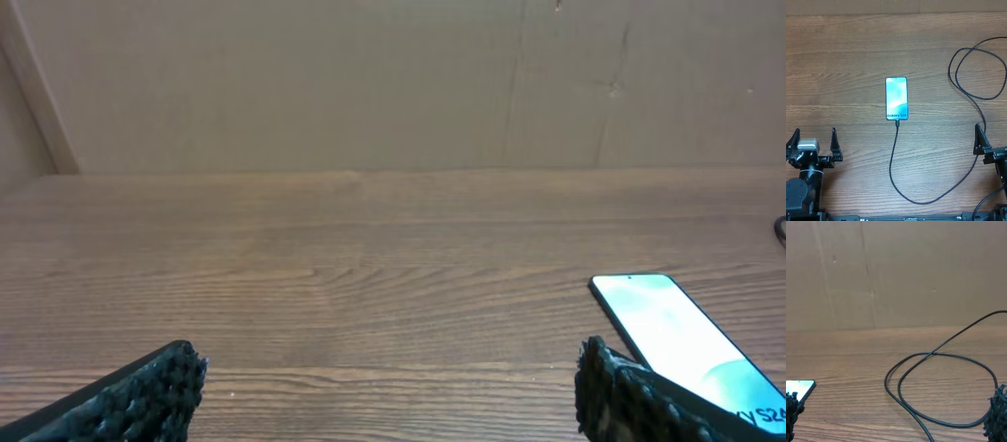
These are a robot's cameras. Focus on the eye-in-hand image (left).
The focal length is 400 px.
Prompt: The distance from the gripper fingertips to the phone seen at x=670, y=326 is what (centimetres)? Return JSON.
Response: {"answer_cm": 32.1}

